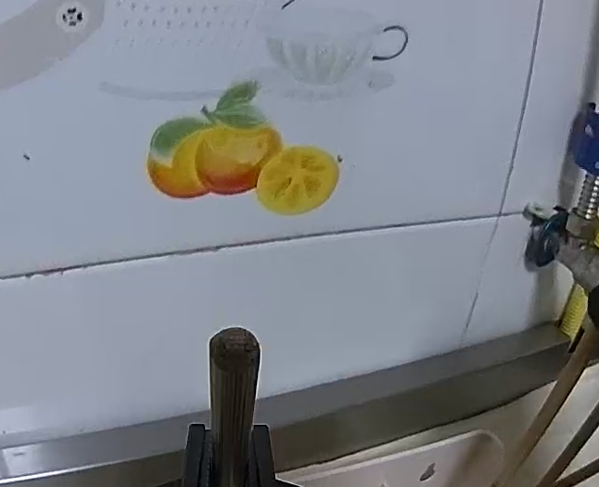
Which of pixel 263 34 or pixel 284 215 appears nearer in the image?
pixel 263 34

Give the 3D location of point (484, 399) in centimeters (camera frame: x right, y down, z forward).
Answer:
(14.9, 12.0, 42.6)

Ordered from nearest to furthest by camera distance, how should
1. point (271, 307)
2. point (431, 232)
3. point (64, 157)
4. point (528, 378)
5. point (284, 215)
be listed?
point (64, 157) → point (284, 215) → point (271, 307) → point (431, 232) → point (528, 378)

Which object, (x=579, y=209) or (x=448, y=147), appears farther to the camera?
(x=579, y=209)

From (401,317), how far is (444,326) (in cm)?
4.6

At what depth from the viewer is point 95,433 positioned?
11.94 inches

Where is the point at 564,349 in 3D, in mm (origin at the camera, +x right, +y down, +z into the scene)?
(232, 85, 452)

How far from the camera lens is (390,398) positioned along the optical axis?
0.372m

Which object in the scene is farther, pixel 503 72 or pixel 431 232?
pixel 431 232

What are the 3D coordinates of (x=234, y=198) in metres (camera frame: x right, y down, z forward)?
(-0.032, -0.022, 0.278)

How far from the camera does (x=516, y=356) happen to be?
0.425 metres

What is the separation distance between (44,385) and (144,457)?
7.0cm

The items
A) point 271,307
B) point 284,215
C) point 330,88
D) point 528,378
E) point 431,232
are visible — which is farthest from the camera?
point 528,378

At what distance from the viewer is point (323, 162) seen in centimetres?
29.1

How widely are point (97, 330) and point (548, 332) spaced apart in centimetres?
36.5

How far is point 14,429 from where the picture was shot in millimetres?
279

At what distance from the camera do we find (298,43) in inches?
10.04

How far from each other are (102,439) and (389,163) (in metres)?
0.225

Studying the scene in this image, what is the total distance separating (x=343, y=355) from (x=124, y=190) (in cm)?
18.6

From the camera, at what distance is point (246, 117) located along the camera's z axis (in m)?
0.261

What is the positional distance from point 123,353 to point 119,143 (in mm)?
116

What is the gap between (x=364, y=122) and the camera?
292mm

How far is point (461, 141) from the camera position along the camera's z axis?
0.326 metres
